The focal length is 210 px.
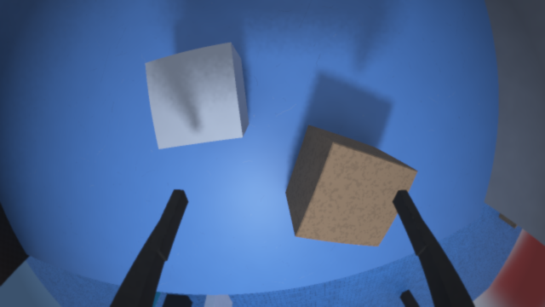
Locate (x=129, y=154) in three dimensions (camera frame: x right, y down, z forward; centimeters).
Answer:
(-15.8, 0.1, 18.9)

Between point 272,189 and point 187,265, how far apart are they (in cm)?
16.5

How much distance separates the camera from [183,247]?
226 millimetres

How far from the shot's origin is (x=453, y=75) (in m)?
0.178

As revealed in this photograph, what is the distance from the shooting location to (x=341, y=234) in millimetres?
141

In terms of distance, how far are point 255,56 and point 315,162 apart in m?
0.107

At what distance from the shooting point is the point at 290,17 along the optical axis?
16.1cm

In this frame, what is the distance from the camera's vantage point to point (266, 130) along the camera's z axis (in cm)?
19.0

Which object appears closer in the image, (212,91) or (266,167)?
(212,91)

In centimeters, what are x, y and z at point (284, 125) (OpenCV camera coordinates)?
(1.1, -2.6, 18.9)

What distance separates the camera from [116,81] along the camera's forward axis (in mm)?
166

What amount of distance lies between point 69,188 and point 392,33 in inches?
18.37

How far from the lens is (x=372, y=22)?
0.163 m

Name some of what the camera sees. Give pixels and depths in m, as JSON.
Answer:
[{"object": "block", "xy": [197, 96], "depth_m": 0.120}, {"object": "box", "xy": [344, 189], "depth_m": 0.130}]

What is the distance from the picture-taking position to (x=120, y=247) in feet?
0.744

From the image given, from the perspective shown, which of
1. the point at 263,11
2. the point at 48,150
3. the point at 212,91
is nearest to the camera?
the point at 212,91

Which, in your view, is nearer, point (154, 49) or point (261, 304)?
point (154, 49)

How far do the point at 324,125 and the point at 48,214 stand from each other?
49.9 cm
